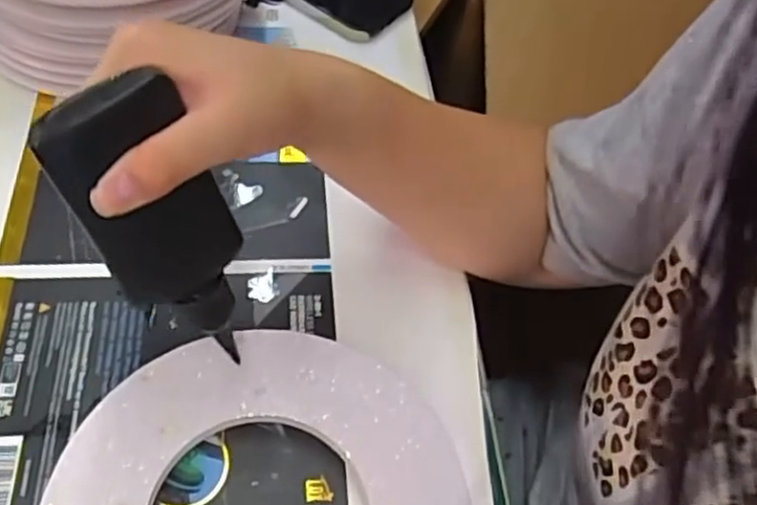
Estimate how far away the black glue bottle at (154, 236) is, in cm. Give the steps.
Opposite edges: (97, 83), (236, 362)
True size ≈ 12.6 cm
Size in the image = √((236 - 97)² + (362 - 83)²) = 312 px
Focal length ≈ 710 px
Distance from the camera = focal length × true size / size in the image = 710 × 12.6 / 312 = 28.7 cm
